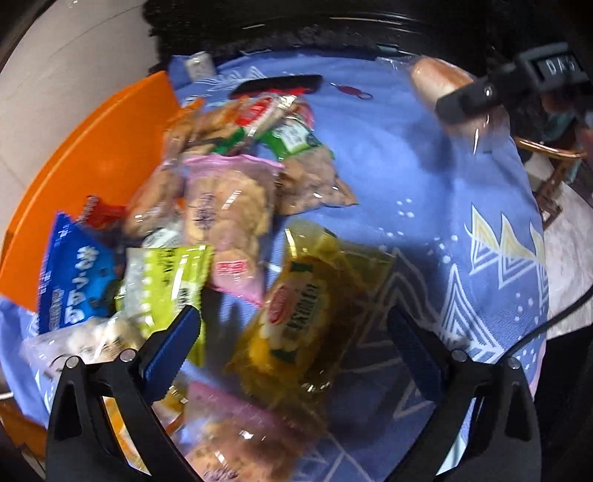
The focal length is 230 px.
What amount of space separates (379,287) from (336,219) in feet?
0.223

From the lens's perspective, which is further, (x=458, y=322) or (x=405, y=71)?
(x=405, y=71)

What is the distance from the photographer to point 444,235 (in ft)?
0.525

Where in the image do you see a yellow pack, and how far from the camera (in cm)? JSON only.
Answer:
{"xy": [307, 307], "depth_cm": 13.0}

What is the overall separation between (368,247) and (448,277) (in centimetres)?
7.0

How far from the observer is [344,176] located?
0.211 meters

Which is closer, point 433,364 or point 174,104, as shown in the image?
point 433,364

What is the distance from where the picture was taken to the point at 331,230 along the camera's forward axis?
0.602 ft

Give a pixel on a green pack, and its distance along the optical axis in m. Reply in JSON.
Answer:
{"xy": [166, 274], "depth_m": 0.145}

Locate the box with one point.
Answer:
(84, 167)

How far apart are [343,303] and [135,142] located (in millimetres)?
240

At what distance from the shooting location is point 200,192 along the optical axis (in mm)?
165

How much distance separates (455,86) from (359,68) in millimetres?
333

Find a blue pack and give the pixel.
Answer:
(73, 274)

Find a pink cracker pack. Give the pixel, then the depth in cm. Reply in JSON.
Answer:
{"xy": [230, 218], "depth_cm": 15.0}

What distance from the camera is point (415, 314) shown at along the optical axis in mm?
137

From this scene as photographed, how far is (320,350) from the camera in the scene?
13.3cm

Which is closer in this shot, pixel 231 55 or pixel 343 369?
pixel 343 369

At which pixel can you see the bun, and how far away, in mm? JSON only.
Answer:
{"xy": [440, 85], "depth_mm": 107}

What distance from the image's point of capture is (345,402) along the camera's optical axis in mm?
119

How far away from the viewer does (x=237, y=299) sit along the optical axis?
169mm

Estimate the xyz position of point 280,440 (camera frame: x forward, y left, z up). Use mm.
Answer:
(96, 7, -114)

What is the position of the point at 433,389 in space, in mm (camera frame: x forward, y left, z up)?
(57, -49, -51)
